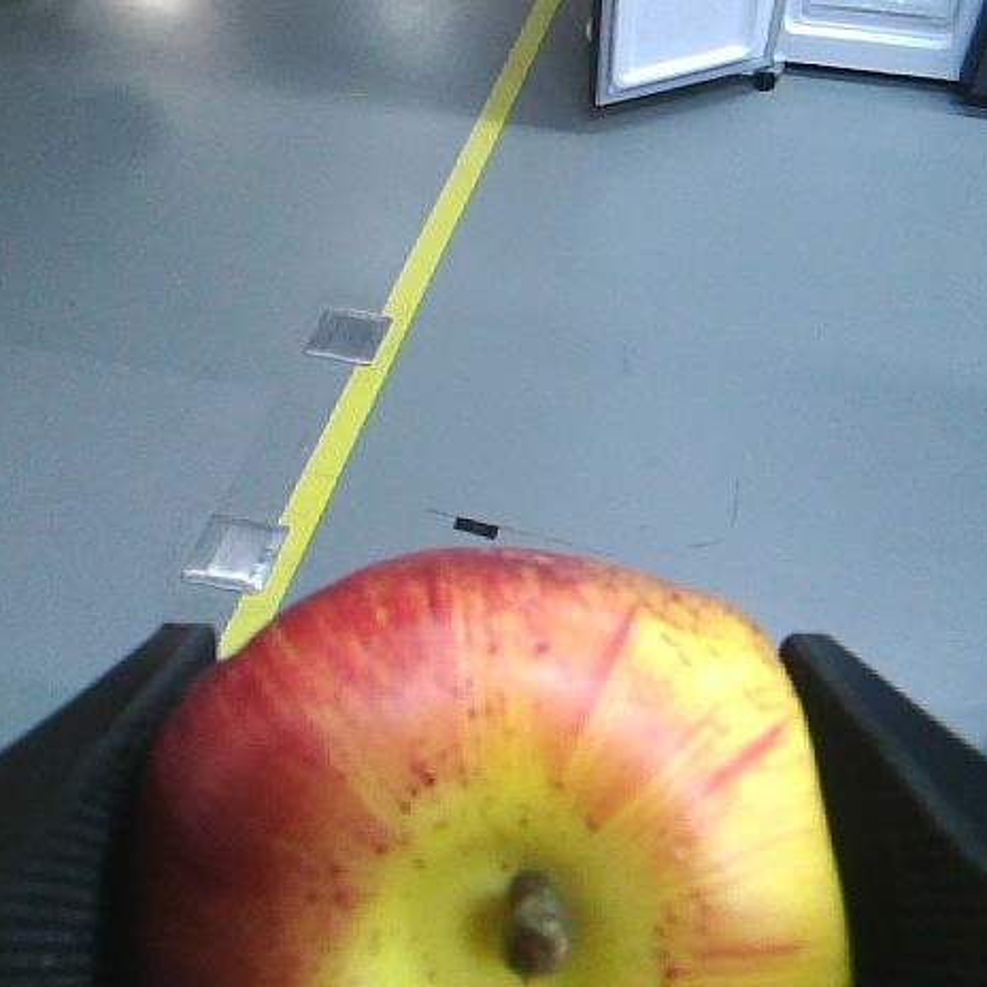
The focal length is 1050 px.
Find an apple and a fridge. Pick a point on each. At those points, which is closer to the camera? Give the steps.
Apple: pixel (488, 764), depth ≈ 9.4 cm
Fridge: pixel (671, 24), depth ≈ 197.1 cm
Depths: 9.4 < 197.1
Closer to the camera: apple
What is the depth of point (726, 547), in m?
1.45
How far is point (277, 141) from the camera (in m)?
2.11
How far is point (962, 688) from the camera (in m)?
1.30
